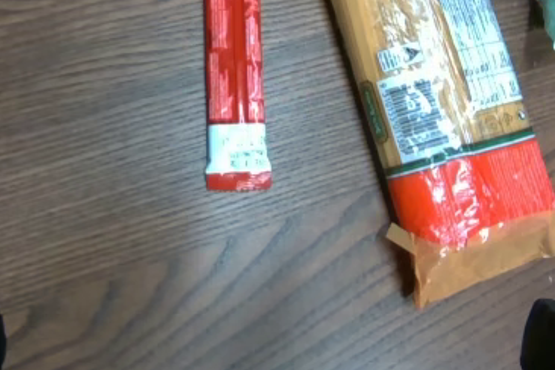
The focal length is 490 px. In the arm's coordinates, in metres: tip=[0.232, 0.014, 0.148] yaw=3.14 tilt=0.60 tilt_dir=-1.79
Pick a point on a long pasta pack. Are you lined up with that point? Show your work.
Long pasta pack: pixel (472, 193)
Where the gripper would land if lowered vertically: (208, 256)
Gap right in the picture ~ 0.129 m
Gap up in the picture ~ 0.033 m
Picture right, in the arm's axes = (cos(yaw), sin(yaw)) = (cos(3.14), sin(3.14)) = (-1.000, 0.002)
Picture up, in the arm's axes = (-sin(yaw), cos(yaw)) = (-0.002, -1.000)
Move = gap right * picture right + gap up * picture up = 0.129 * (-1.000, 0.002) + 0.033 * (-0.002, -1.000) = (-0.129, -0.033) m
Goal = tip + move = (0.232, 0.014) + (-0.129, -0.033) = (0.103, -0.019) m
Distance to move = sqrt((-0.129)**2 + (-0.033)**2) = 0.133 m
Lined up (within 0.02 m)? 0.133 >= 0.02, so no
